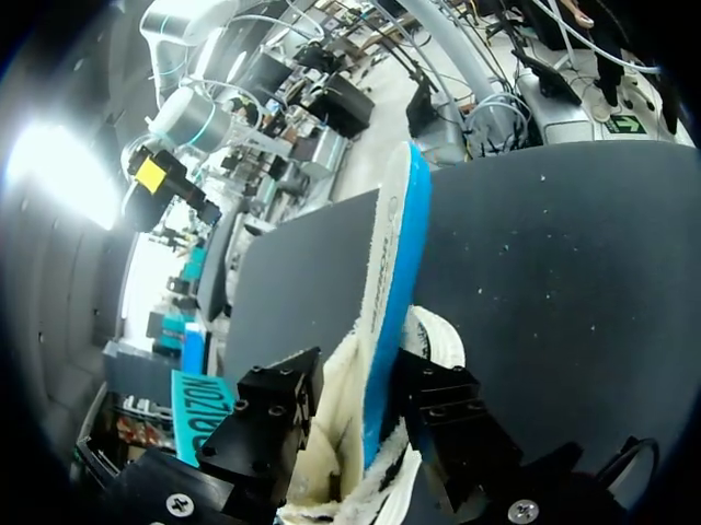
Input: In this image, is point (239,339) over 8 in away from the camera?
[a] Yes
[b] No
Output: [a]
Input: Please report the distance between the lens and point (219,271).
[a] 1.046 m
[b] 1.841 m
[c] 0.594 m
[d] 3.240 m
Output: [a]
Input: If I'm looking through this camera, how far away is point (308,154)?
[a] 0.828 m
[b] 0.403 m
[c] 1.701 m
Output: [c]
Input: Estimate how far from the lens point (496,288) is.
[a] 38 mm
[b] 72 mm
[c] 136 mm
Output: [c]
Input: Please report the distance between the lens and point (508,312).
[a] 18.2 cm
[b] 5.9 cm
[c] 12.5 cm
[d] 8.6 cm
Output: [c]
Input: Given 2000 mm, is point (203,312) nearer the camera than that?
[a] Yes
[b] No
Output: [a]
